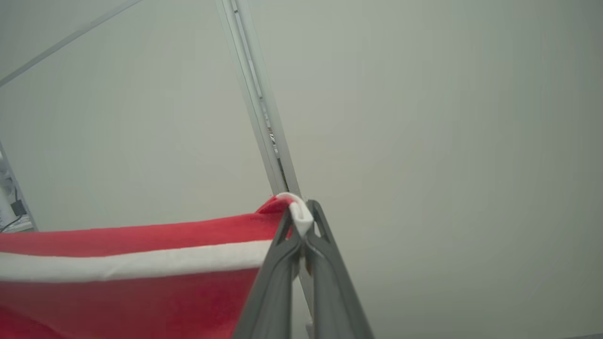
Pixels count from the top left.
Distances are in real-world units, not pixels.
[request] Between pixel (517, 117) and pixel (217, 78), what's the distance?
[reply] Around 0.725 m.
[request] What is the true 3D distance from pixel (178, 84) to pixel (489, 106)?
[reply] Around 0.777 m.
[request] Check: pixel (517, 117) nearer than 1 m to camera? Yes or no?
[reply] Yes.
[request] Please report the distance between the lens and pixel (217, 78).
[reply] Around 0.621 m.
[request] distance from camera to pixel (246, 90)?
[reply] Around 0.617 m.
